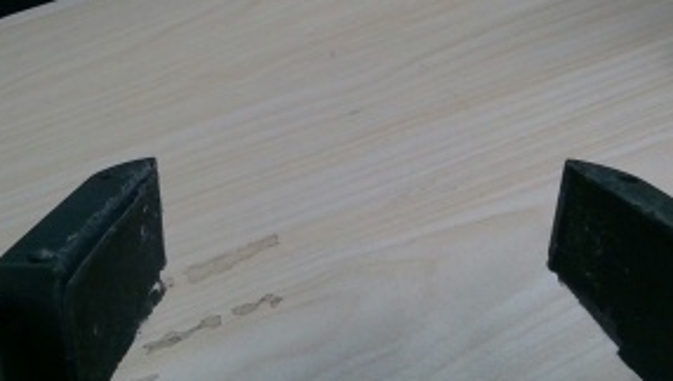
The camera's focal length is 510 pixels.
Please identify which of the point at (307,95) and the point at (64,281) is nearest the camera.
The point at (64,281).
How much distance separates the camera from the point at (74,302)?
2.6 inches.
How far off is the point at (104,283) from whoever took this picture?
3.0 inches.
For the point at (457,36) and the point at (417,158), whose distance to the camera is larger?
The point at (457,36).
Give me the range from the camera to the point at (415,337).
7.0 inches.
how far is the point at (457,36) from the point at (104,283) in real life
10.0 inches.
